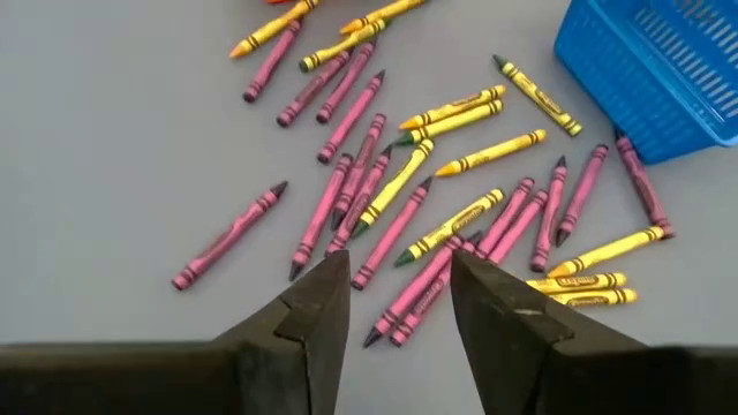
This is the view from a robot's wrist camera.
Q1. After a vertical flip (top swapped with bottom), which half of the image would the purple crayon at column 198, row 265 be in, right or left?
A1. left

Q2. Panning which way, right or left, would bring the yellow crayon at column 644, row 236 through the centre of the view before it exits?
A2. right

Q3. Project the centers of the yellow crayon at column 644, row 236 and the purple crayon at column 198, row 265 onto the image's horizontal axis. Which end of the resulting interval, right or left, comes from the yellow crayon at column 644, row 236?
A3. right

Q4. In top-left-origin pixel coordinates, would checking whether the y of the purple crayon at column 198, row 265 is below the y of the pink crayon at column 373, row 87 numerically return true?
A4. no

